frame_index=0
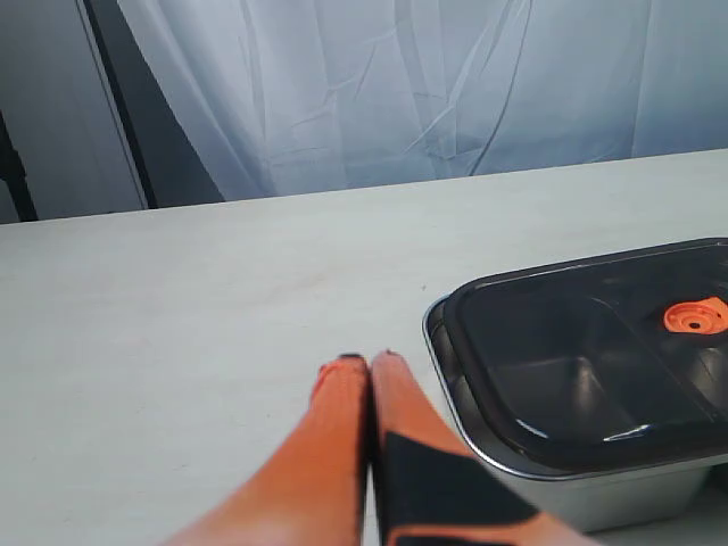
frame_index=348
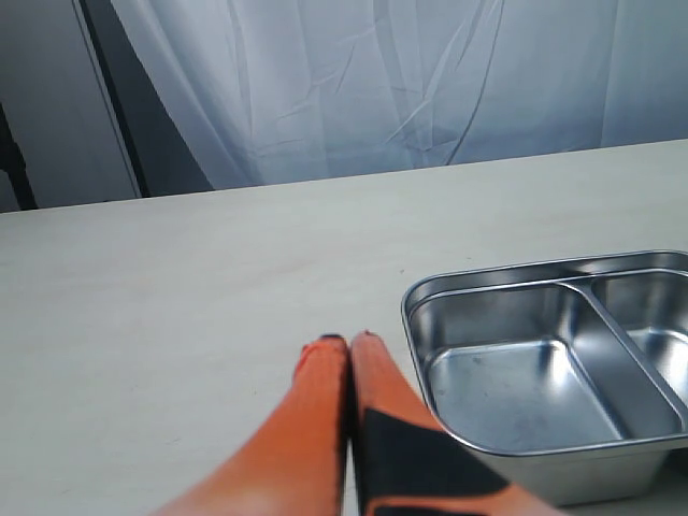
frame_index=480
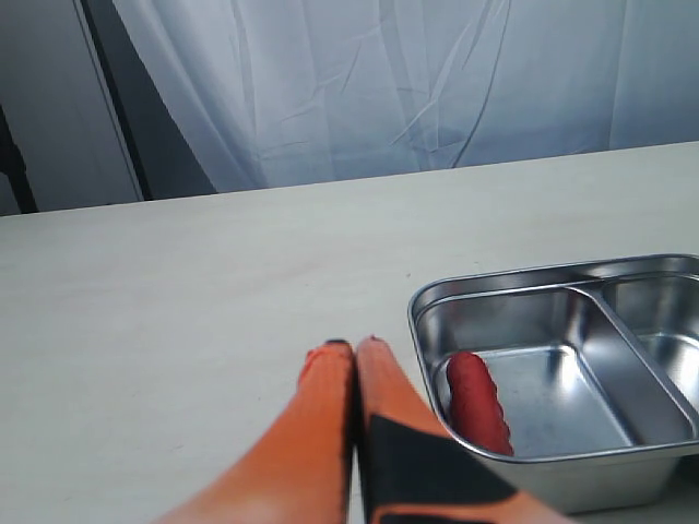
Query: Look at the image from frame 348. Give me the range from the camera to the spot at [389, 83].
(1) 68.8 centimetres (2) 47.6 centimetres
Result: (1)
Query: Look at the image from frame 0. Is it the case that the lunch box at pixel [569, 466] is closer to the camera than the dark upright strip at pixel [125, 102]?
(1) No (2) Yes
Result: (2)
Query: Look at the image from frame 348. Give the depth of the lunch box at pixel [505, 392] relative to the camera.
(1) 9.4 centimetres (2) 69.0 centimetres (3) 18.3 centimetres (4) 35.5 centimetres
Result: (4)
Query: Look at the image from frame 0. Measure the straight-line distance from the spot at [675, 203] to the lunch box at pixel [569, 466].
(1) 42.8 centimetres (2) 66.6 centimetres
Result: (1)
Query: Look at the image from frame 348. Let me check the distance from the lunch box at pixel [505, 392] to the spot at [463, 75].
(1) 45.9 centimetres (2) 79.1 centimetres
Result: (1)
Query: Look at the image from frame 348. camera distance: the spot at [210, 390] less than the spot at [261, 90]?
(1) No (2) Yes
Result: (2)
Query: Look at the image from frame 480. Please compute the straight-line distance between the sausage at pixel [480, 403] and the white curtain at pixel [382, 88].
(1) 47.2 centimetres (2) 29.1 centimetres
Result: (1)
